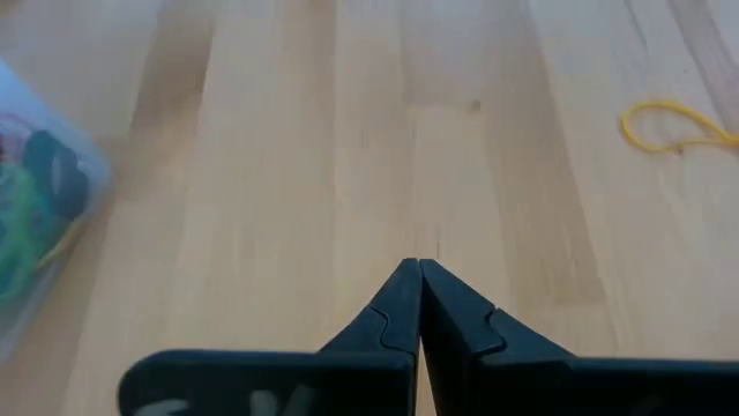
Input: What is the depth value of the surface at 549,132?
Output: 22.7 cm
Input: Estimate how far from the lens the surface at 195,236 is.
Output: 21.8 cm
Input: depth from camera for the surface at 168,338
Output: 19.8 cm
Input: What is the depth value of the surface at 427,187?
Output: 22.0 cm
Input: Check whether the distance from the camera to the surface at 168,284 is below 30 cm.
Output: yes
Input: I want to know how far the surface at 537,183 is from the camera.
Output: 21.6 cm
Input: Report the point-to-point distance between the surface at 427,187 and the surface at 537,183.
Output: 6.3 cm
